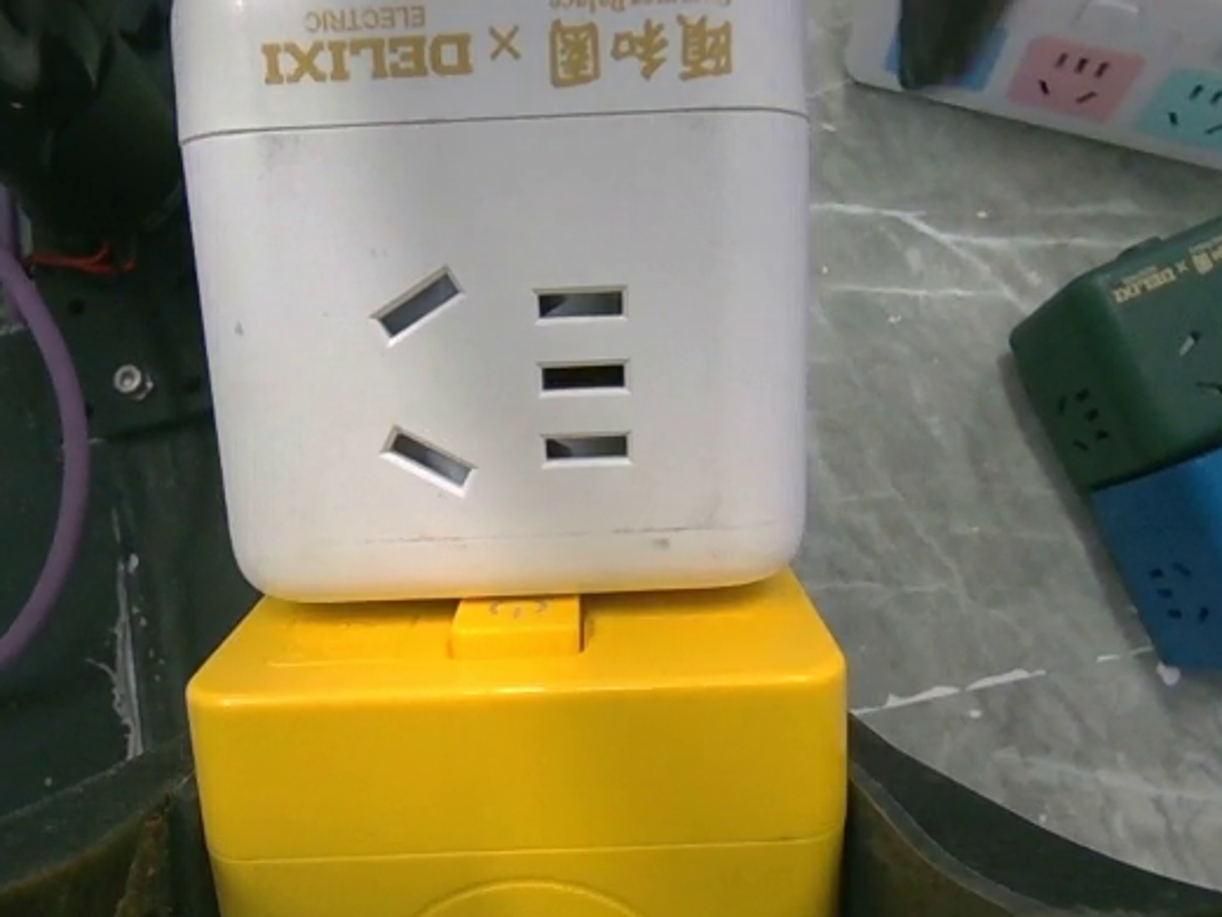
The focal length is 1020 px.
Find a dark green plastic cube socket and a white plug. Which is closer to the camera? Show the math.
Dark green plastic cube socket: pixel (1169, 357), depth ~ 27.4 cm
White plug: pixel (500, 177), depth ~ 8.7 cm
Compare the depths: 8.7 < 27.4
Closer: white plug
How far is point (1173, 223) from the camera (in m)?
0.34
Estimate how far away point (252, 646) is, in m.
0.10
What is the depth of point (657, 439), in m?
0.09
